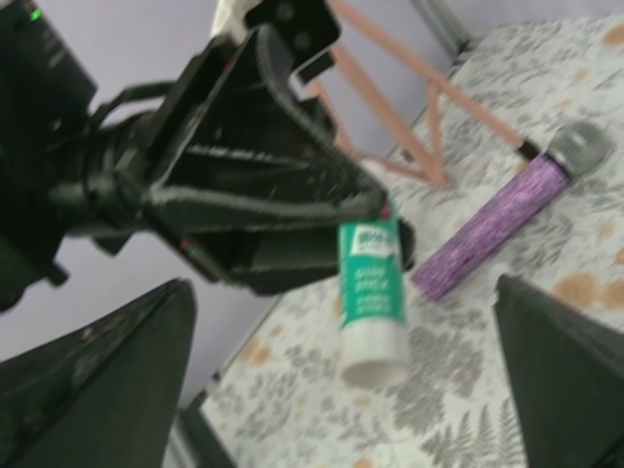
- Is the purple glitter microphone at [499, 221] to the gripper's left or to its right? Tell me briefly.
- Right, that's it.
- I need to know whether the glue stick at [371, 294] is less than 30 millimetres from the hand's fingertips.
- yes
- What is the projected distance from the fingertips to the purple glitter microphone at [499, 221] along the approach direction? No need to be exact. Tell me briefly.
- I'd say 280 millimetres.
